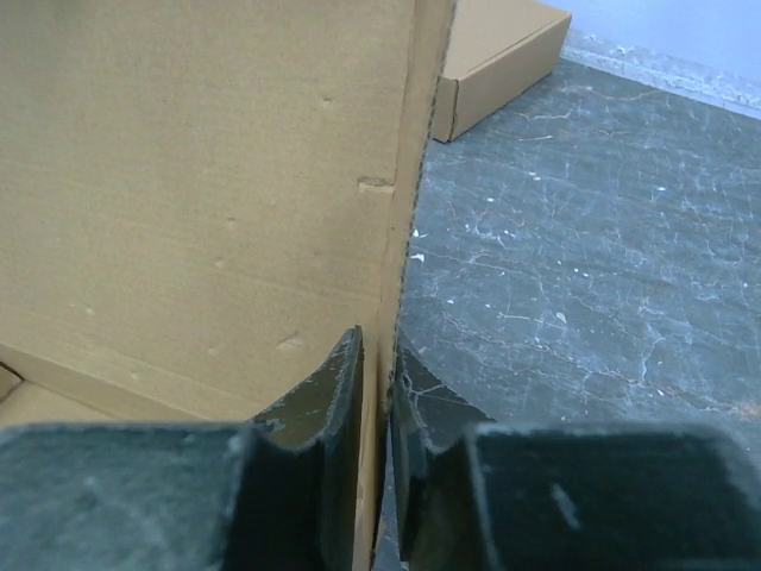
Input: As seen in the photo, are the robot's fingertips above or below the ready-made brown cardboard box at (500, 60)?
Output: below
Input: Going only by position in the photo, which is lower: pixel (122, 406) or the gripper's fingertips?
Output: pixel (122, 406)
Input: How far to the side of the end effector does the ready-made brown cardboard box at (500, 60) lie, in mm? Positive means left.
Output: -111
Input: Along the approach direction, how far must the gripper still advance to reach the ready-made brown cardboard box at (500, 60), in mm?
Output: 338
